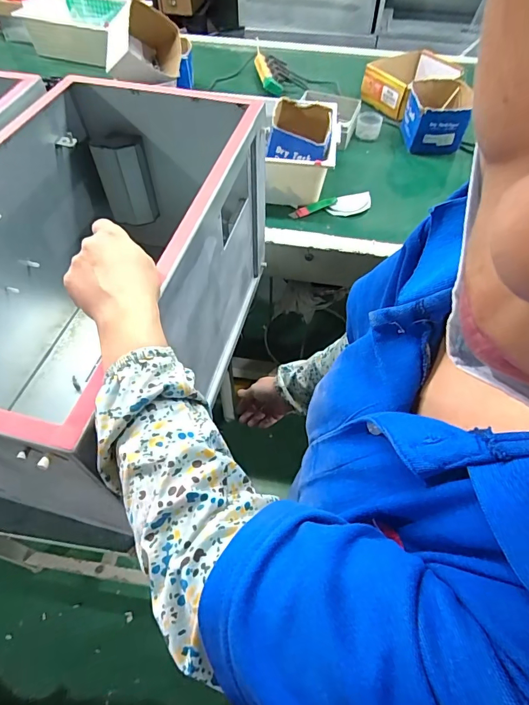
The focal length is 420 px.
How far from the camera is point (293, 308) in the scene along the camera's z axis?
4.087ft

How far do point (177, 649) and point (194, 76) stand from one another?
1.346 metres

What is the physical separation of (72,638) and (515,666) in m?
1.238

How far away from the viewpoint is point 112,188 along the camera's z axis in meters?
0.706

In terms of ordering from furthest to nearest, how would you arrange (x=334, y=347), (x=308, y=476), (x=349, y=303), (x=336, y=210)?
(x=336, y=210), (x=334, y=347), (x=349, y=303), (x=308, y=476)

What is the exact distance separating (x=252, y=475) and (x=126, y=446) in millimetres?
1062

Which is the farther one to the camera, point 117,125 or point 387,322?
point 117,125

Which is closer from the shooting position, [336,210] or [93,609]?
[336,210]

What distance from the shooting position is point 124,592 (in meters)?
1.112

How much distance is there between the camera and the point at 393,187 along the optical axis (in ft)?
3.297

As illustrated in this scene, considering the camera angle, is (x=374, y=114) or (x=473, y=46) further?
(x=473, y=46)

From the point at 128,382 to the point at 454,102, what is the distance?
3.683 feet

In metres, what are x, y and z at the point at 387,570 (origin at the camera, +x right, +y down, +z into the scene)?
(0.051, 0.090, 0.172)

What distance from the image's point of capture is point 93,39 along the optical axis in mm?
1237

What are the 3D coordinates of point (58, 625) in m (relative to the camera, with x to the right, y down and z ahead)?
(-0.521, 0.691, 1.053)

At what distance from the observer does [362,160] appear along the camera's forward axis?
1.058 m

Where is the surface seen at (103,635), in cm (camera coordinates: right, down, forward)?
(-40.5, 71.2, 104.6)

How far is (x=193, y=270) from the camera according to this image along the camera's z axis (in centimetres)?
45.9

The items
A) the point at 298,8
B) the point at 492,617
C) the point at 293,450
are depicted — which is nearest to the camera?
the point at 492,617

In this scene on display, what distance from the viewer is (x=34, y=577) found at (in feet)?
3.639

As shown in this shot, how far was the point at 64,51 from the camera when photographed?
1.303 m

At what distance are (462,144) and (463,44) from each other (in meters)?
0.695

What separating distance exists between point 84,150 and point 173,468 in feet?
2.057
